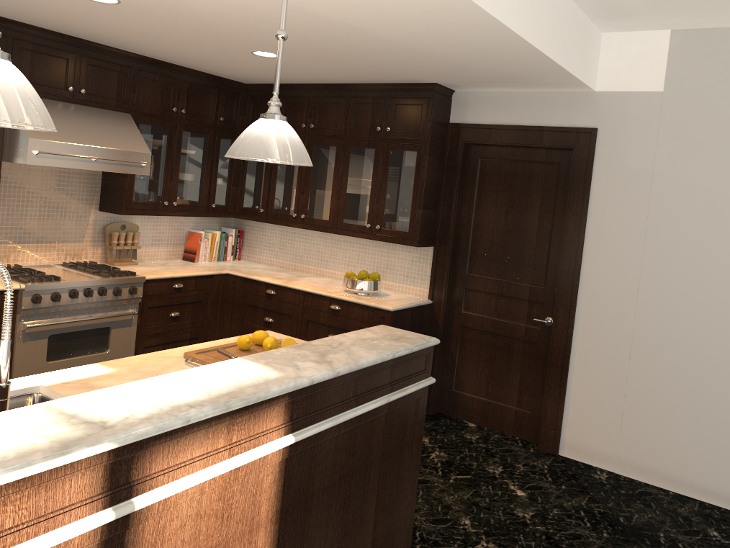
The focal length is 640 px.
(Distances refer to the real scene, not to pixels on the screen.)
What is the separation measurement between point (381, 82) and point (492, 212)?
1342 millimetres

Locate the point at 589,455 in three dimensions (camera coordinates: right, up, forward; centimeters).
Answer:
(156, -125, 456)

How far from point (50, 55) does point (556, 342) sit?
13.4 feet

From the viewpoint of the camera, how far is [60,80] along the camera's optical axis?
4.34 metres

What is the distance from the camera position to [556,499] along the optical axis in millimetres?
3988

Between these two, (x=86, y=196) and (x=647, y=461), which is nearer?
(x=647, y=461)

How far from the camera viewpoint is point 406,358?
278 centimetres

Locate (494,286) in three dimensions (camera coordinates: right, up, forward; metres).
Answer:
(1.00, -0.10, 4.95)

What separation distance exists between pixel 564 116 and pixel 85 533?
3993mm

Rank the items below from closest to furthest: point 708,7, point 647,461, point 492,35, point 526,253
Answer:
point 492,35
point 708,7
point 647,461
point 526,253

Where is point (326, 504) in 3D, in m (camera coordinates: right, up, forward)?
(-0.14, -0.85, 2.45)

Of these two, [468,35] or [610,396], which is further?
[610,396]

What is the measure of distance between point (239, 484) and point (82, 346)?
117 inches

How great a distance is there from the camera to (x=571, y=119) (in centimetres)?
446

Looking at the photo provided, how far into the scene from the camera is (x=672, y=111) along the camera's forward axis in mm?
4098

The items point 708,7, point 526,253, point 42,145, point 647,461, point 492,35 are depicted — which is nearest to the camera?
point 492,35

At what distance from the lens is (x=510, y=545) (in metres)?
3.42

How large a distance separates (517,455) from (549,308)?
1060 mm

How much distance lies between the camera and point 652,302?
4256 millimetres

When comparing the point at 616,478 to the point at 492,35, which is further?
the point at 616,478

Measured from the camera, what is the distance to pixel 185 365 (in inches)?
110

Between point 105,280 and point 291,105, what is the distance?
2.17 m

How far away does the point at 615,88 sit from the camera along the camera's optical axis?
14.1ft
